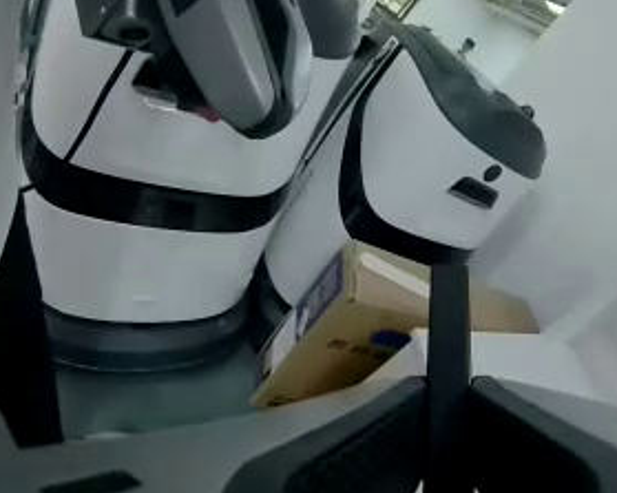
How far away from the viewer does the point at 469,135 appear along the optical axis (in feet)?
2.089

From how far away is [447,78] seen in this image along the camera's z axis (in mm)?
631

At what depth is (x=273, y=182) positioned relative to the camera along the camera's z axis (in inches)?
26.40

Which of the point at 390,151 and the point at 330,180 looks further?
the point at 330,180

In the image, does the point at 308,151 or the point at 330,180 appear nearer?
the point at 330,180

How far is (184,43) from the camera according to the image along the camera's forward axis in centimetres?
13.0

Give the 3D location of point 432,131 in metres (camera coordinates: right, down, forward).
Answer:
(0.251, -0.249, 0.659)

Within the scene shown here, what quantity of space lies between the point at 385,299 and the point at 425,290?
0.372 feet

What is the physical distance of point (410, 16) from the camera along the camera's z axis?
4.603m

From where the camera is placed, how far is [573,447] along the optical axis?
0.050m

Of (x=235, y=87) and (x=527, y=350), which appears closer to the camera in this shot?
(x=235, y=87)

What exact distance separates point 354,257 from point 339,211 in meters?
0.226

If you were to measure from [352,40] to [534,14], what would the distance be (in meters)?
4.491

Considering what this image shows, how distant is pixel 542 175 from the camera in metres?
0.908

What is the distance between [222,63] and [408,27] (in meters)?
0.897

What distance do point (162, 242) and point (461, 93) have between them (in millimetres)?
670

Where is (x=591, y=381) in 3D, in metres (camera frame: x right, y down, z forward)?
(0.598, 0.331, 0.545)

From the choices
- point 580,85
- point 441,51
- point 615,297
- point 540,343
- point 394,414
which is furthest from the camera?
point 580,85

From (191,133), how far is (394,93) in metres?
0.448

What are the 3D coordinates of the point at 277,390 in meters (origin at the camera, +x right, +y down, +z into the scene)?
(-0.096, 0.374, 0.904)

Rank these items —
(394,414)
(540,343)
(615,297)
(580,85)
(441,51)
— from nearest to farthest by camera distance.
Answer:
(394,414) → (615,297) → (540,343) → (441,51) → (580,85)

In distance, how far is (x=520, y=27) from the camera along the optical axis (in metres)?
3.321

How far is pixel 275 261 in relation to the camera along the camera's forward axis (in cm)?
106.5
